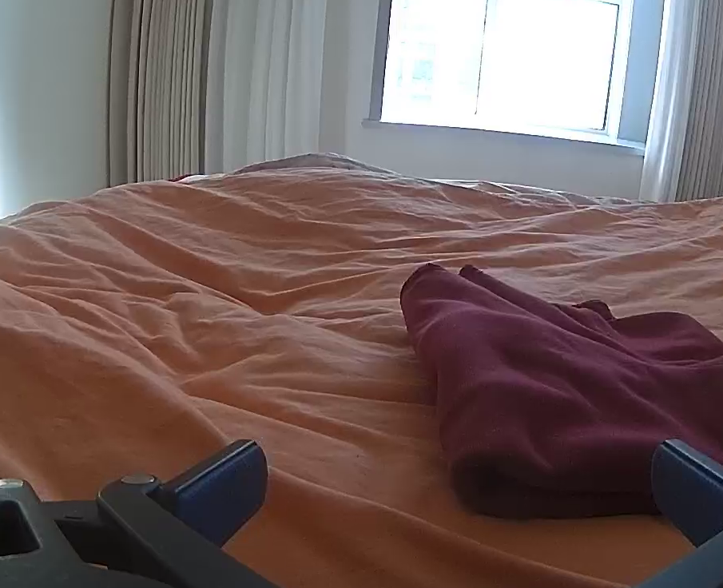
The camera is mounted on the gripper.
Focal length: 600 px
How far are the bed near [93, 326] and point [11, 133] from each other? 209.4 cm
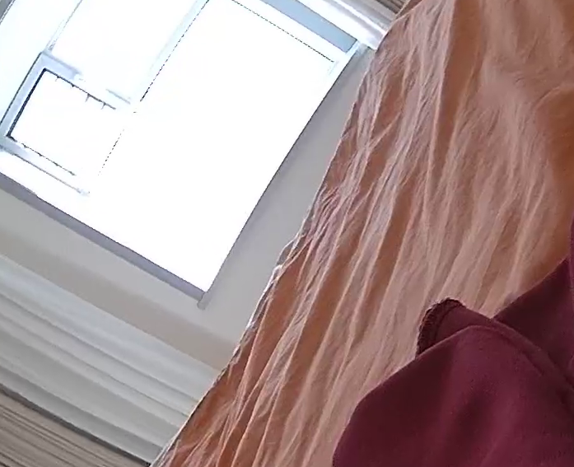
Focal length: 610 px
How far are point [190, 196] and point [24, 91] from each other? 123.0 cm
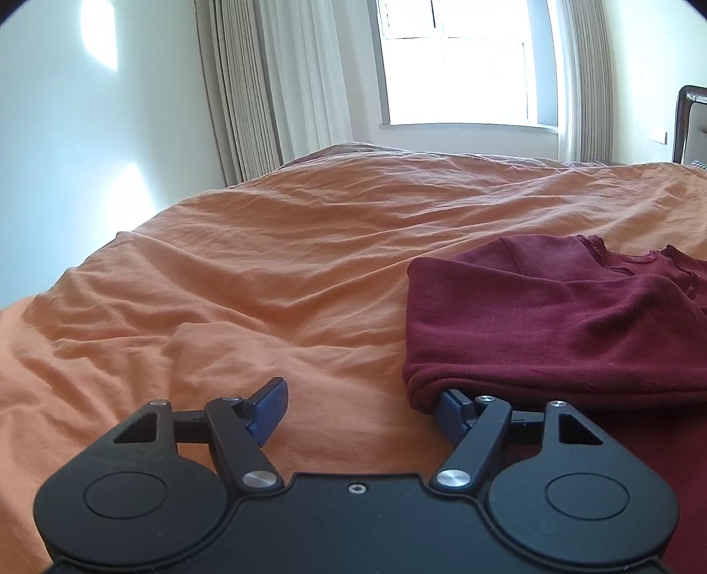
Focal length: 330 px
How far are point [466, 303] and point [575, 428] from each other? 14.4 cm
